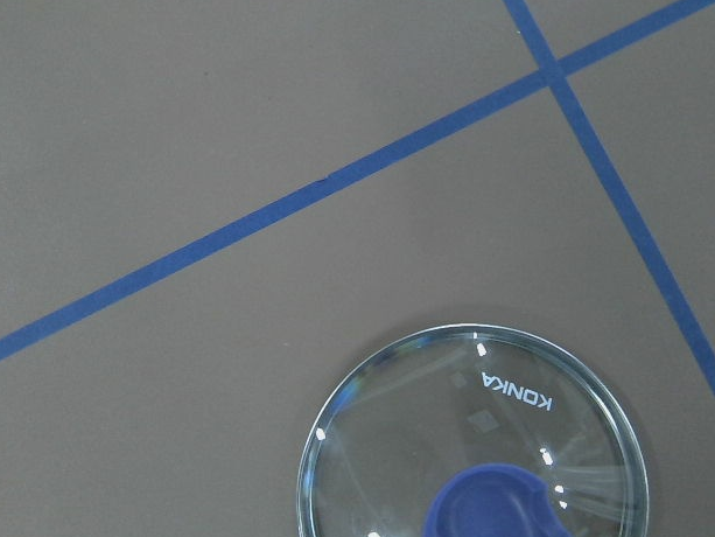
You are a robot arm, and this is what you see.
What distance is the spot at pixel (365, 88) from the camera at? (in cm) -> approximately 29.0cm
What distance is the spot at pixel (202, 235) from the camera at? (in cm) -> approximately 28.5cm
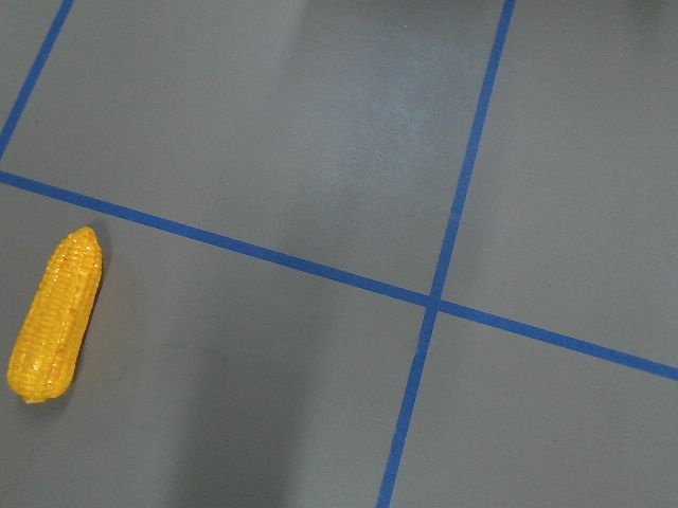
What distance is the spot at pixel (186, 288) from the camera at? (in cm) -> approximately 41.5cm
What distance is the spot at pixel (411, 346) from the camera at? (in cm) -> approximately 41.4cm
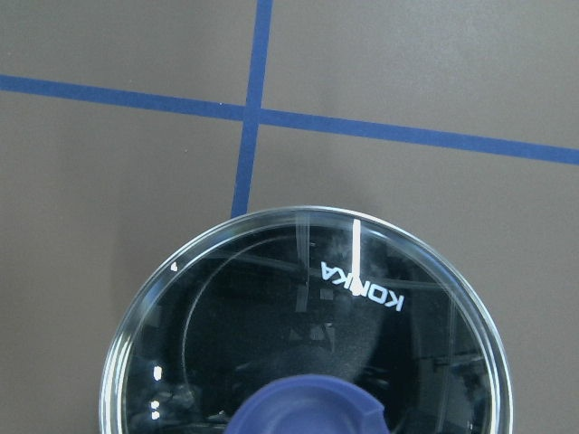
What distance is the spot at pixel (570, 167) from the camera at? (in cm) -> approximately 27.3cm
What distance is the spot at pixel (181, 115) from the camera at? (in cm) -> approximately 27.3cm
